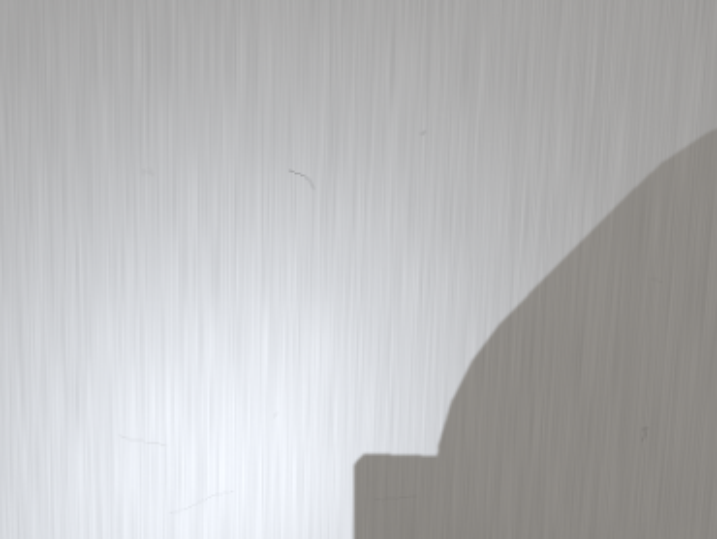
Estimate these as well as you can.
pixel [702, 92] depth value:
14.5 centimeters
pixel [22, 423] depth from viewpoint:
17.1 centimeters
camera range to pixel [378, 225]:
15.6 centimeters
